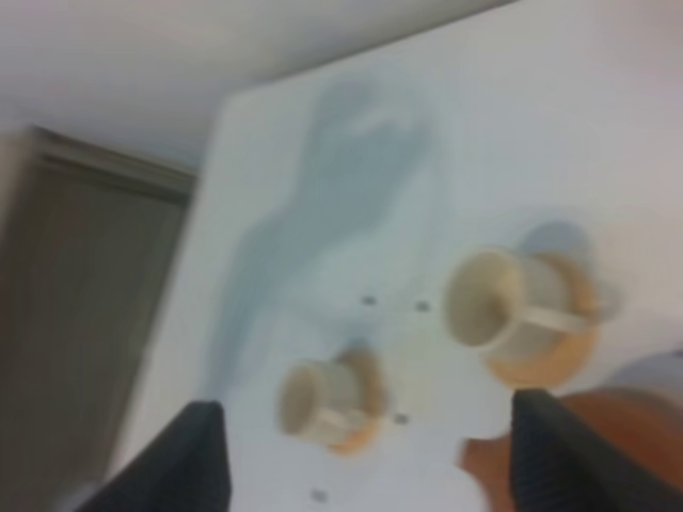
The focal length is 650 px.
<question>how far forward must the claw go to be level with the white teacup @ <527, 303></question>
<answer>16.5 cm</answer>
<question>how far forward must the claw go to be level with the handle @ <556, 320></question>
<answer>16.0 cm</answer>
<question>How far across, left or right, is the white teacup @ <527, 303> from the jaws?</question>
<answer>right: 8.7 cm</answer>
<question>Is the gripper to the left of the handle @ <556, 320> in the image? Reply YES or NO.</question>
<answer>YES</answer>
